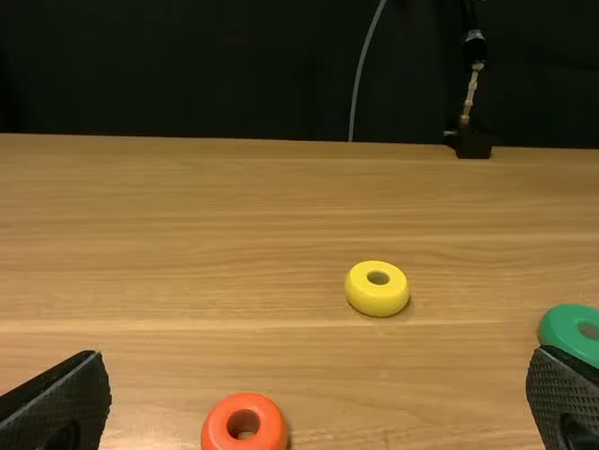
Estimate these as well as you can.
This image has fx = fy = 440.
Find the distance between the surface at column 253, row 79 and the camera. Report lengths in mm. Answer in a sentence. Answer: The surface at column 253, row 79 has a depth from the camera of 666 millimetres.
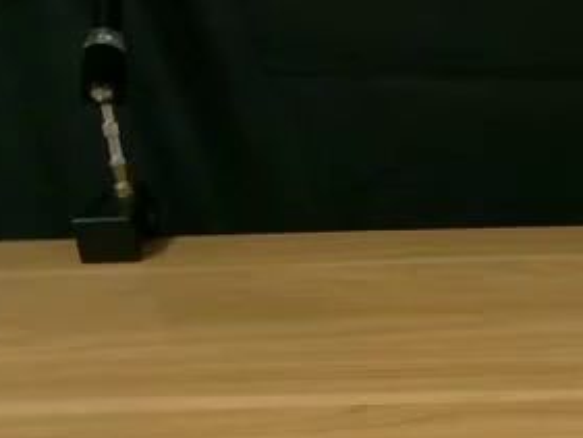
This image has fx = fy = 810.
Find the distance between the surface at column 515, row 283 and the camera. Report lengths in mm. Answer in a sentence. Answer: The surface at column 515, row 283 has a depth from the camera of 525 millimetres.
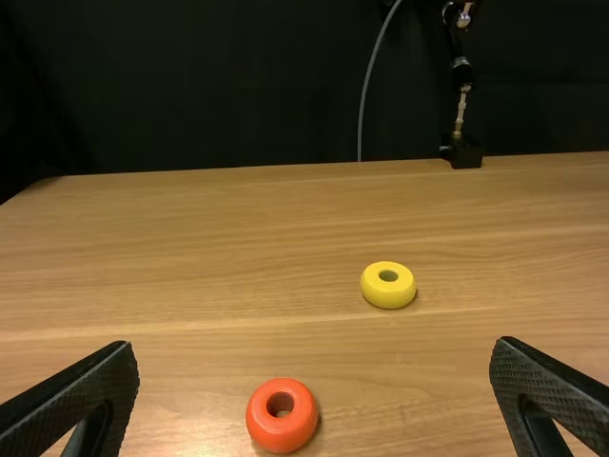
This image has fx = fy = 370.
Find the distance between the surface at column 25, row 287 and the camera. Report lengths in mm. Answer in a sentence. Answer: The surface at column 25, row 287 has a depth from the camera of 355 millimetres.
